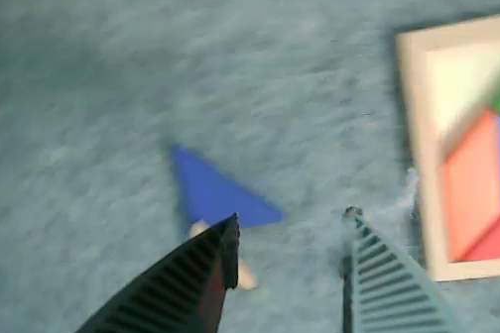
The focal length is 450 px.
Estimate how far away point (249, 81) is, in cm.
21.3
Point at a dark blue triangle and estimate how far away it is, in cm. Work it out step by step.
Pixel: (214, 189)
Edge pixels: (200, 220), (230, 177)
Size in the image = √((230 − 200)² + (220 − 177)²) = 52 px
True size ≈ 2.7 cm
Depth = focal length × true size / size in the image = 450 × 2.7 / 52 = 23.4 cm
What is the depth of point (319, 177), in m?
0.22
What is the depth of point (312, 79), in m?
0.21
